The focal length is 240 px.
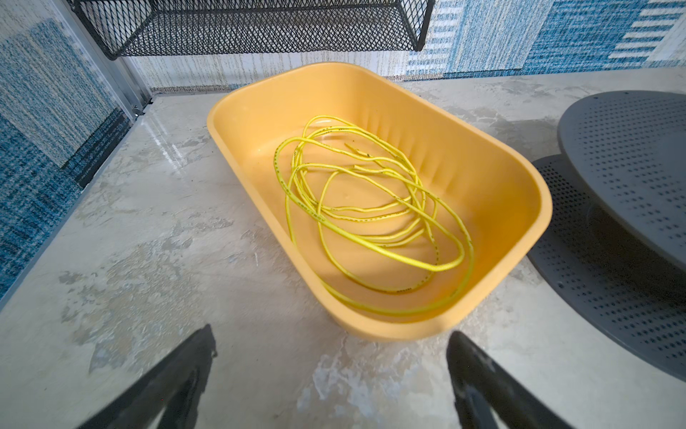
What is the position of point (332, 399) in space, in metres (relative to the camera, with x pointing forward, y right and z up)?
(0.140, 0.002, -0.105)

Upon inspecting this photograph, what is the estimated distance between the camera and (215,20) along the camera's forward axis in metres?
0.320

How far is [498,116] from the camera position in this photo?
30.6 cm

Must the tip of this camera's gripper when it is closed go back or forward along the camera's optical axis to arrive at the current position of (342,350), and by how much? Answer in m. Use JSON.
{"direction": "forward", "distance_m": 0.061}

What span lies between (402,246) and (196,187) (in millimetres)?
207

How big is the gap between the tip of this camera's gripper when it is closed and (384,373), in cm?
7.7

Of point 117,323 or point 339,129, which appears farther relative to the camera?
point 339,129

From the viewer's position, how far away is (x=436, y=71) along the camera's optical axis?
1.309ft

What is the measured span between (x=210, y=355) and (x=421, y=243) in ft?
0.520

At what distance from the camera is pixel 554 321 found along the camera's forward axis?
162 mm

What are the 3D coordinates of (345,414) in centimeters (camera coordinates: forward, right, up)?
(13.6, 0.9, -11.0)

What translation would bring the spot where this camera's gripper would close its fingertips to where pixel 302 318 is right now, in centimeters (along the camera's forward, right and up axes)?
(7.3, -1.8, -2.1)

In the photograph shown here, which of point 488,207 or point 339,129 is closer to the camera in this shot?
point 488,207

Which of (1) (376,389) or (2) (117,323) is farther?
(2) (117,323)

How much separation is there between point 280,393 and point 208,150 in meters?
0.245

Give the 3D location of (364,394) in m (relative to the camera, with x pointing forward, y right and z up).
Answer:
(0.141, 0.021, -0.103)

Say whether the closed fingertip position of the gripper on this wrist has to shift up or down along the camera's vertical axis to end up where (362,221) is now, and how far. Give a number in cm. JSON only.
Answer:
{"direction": "up", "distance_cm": 3.9}

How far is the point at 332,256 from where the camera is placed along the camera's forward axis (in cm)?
18.8

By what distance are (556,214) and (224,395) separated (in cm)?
28.7

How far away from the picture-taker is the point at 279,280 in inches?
7.25

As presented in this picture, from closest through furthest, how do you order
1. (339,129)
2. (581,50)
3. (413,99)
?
(413,99) → (339,129) → (581,50)

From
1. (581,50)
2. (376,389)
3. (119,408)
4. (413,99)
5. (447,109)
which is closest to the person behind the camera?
(119,408)

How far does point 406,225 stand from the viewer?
0.667 ft

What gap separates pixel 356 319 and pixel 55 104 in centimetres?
42.2

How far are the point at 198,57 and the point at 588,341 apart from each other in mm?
515

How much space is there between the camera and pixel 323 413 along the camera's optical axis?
0.448 feet

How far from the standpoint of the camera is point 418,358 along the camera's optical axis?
0.151 metres
